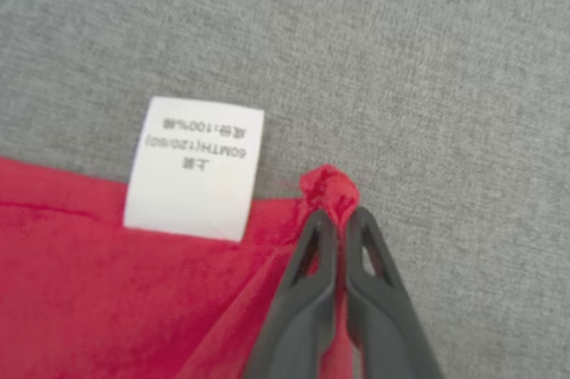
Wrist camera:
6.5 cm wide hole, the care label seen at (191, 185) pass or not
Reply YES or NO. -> YES
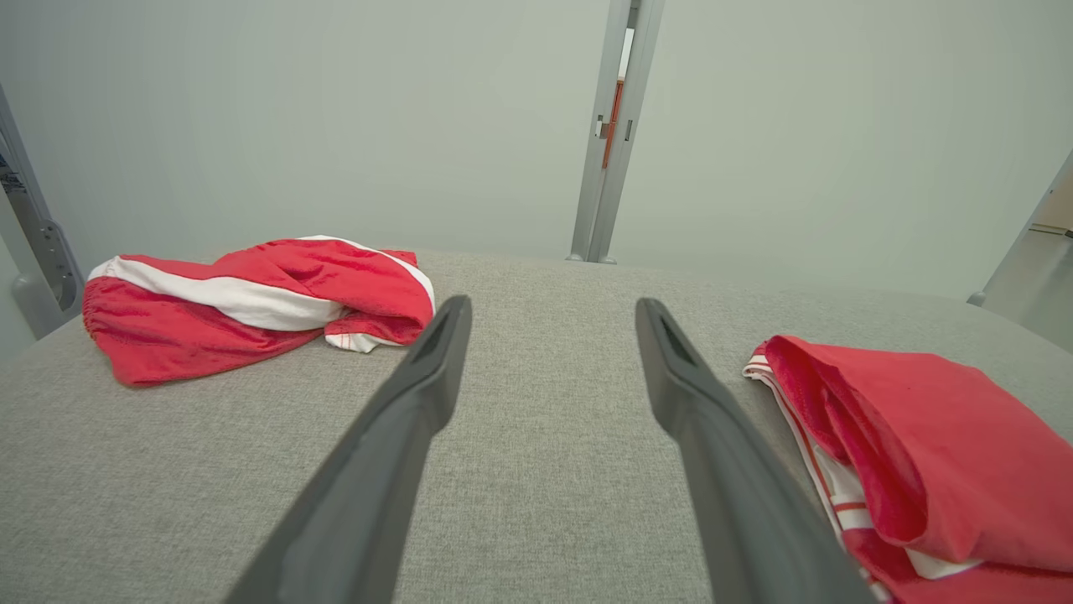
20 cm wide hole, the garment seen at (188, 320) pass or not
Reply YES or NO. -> YES
